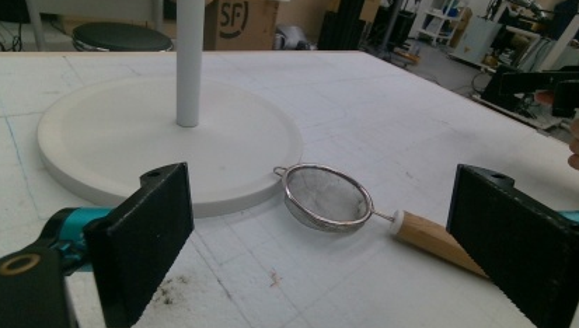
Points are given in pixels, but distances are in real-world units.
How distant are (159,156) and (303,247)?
12.4 cm

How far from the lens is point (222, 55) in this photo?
476mm

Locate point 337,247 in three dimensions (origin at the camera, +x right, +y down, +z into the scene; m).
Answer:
(0.032, 0.056, 0.204)

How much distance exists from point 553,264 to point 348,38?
9.397 ft

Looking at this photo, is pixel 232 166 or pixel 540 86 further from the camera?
pixel 540 86

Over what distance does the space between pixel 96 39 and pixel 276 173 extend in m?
1.050

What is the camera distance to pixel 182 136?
0.251 metres

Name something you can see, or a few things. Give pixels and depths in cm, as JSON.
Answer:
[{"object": "strainer", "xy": [327, 198], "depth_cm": 24.4}]

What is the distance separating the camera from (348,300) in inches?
6.83

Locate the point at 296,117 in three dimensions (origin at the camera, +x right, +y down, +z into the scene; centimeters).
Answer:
(0.8, -5.4, 35.3)

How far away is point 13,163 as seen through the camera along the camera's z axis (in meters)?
0.201

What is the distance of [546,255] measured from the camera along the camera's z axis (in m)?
0.062

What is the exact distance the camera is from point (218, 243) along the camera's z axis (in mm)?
186

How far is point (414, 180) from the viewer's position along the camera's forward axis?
29.8 centimetres

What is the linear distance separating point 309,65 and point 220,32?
4.501 ft

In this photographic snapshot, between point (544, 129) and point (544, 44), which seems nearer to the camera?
point (544, 129)

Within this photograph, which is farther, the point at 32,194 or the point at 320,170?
the point at 320,170

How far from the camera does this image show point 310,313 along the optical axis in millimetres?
162
